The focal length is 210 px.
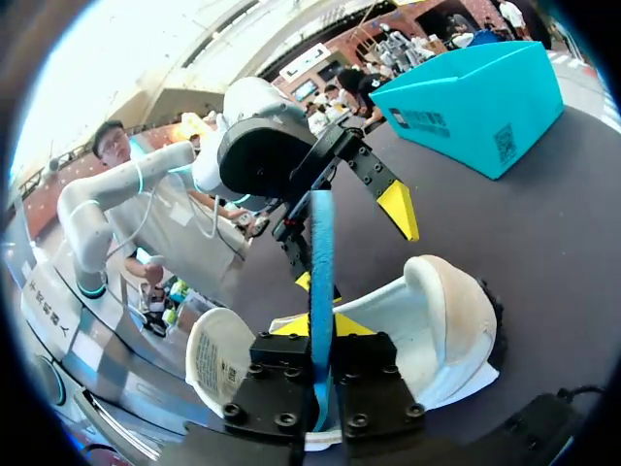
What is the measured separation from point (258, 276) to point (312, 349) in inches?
19.12

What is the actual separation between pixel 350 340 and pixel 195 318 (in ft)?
6.94

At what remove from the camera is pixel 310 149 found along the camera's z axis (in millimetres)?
169

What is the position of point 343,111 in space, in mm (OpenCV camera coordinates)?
(241, -1553, 2134)

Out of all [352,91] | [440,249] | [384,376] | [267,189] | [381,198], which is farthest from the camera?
[352,91]

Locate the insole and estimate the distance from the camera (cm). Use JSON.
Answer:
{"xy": [320, 263], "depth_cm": 6.9}

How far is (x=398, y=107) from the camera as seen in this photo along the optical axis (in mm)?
327

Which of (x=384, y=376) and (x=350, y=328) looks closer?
(x=384, y=376)

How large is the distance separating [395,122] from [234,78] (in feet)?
24.33

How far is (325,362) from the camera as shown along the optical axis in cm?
7.3

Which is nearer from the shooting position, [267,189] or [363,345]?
[363,345]

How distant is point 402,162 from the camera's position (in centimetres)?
38.9

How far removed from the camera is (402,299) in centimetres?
11.7

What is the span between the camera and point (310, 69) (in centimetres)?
504.2

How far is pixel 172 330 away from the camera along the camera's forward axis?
4.540ft

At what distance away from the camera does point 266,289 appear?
440 millimetres

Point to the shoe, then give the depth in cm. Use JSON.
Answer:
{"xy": [437, 320], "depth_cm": 6.6}

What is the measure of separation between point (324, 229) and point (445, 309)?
0.178 ft

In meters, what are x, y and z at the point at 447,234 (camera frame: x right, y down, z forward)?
(0.146, -0.005, 0.210)
